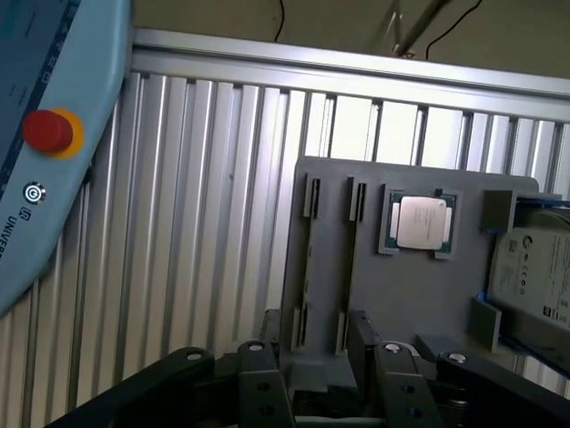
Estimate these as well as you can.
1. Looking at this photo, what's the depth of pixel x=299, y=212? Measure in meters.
0.309 meters
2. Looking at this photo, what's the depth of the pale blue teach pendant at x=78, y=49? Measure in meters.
0.260 meters
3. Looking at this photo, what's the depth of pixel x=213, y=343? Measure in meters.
0.318 meters
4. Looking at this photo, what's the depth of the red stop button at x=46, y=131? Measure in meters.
0.247 meters
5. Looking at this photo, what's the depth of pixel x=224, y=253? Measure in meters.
0.315 meters
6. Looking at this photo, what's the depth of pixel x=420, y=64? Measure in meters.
0.304 meters
